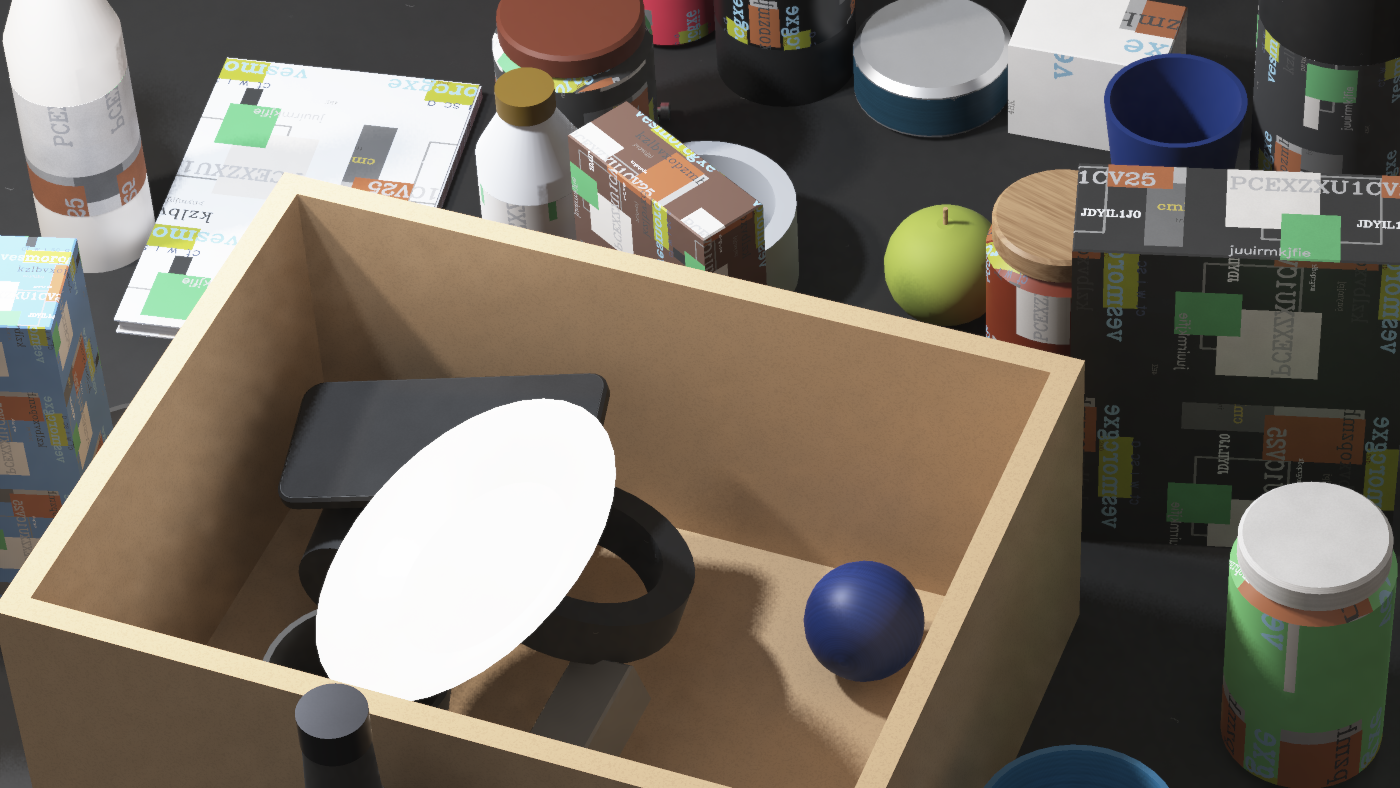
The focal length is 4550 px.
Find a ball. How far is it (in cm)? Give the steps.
Pixel: (864, 621)
Endpoints: (855, 562), (872, 680)
Apparent span = √((872 - 855)² + (680 - 562)²) = 119 px
Actual span ≈ 5.5 cm
Depth = focal length · actual span / apparent span = 4550 · 5.5 / 119 = 210.3 cm
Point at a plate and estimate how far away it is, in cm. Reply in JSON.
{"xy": [466, 549], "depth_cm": 207.8}
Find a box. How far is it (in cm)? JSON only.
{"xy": [1232, 343], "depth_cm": 210.7}
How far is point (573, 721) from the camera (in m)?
2.063
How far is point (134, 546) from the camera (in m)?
2.075
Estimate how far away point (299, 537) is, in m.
2.232
